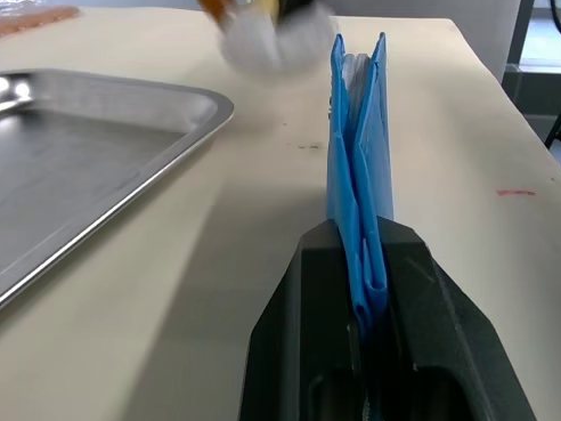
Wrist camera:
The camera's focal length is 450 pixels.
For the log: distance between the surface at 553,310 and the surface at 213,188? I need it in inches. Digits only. 6.7
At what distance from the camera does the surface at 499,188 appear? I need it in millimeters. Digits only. 243
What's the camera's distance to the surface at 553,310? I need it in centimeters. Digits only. 16.8
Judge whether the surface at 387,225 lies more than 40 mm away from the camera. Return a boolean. True
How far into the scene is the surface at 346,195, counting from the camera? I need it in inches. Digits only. 3.1
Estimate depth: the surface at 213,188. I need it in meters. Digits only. 0.246
